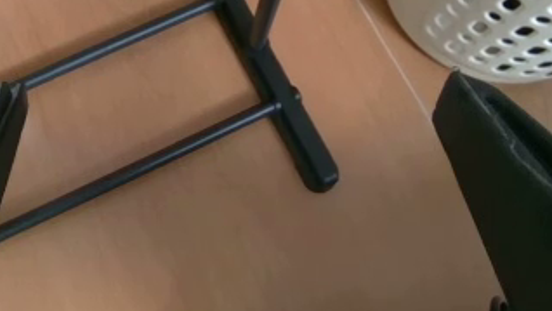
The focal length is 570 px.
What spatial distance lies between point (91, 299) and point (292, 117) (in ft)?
1.081

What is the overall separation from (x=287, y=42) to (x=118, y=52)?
0.743 ft

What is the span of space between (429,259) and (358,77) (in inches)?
9.67

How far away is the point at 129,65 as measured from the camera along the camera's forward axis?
28.75 inches

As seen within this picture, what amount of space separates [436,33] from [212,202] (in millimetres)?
343

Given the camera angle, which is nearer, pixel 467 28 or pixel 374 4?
pixel 467 28

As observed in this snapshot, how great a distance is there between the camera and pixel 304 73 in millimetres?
764

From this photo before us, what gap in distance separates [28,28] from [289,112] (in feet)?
1.198

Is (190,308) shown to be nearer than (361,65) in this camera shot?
Yes

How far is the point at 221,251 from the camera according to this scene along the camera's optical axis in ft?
2.291

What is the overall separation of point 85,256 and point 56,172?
0.362 feet

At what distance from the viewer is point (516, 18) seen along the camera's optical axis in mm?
605

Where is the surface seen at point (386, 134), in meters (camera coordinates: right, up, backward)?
(0.138, 0.028, -0.761)

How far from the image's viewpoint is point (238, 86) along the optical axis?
74.4cm

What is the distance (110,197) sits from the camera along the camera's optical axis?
0.691 m

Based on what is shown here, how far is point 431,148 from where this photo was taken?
0.765 meters

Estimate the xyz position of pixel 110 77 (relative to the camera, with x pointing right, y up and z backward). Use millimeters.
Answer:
(-218, 103, -722)

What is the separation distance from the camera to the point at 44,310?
65.2cm

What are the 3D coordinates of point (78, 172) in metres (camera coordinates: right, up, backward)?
(-0.247, -0.022, -0.690)

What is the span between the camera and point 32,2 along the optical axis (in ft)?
2.392
